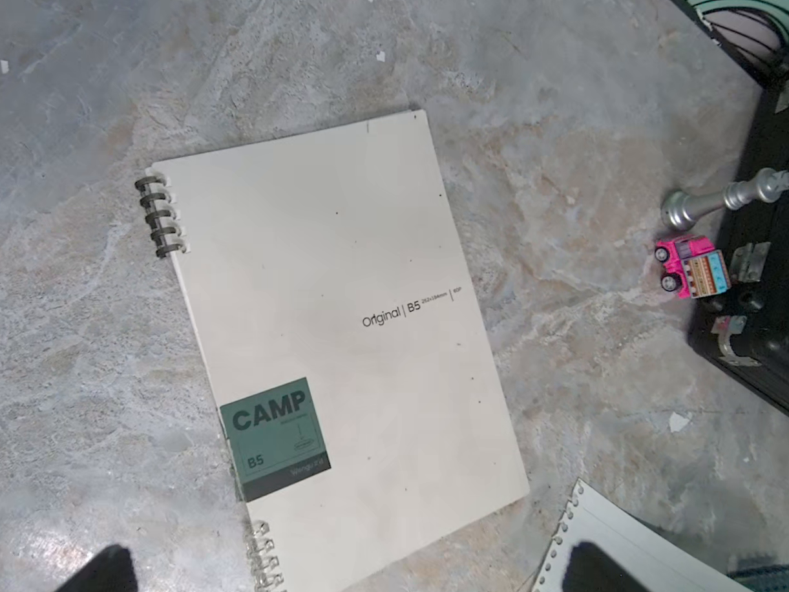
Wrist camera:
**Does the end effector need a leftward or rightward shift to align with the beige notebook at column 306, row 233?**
left

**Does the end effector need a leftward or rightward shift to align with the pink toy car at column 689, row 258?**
right

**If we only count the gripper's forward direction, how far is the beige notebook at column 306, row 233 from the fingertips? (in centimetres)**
21.6 centimetres

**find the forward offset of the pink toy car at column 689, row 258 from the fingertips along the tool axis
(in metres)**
0.254 metres

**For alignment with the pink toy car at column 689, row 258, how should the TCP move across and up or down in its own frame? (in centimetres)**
26.3 centimetres to the right; 2.7 centimetres down

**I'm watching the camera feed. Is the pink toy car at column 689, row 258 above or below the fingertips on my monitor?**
above

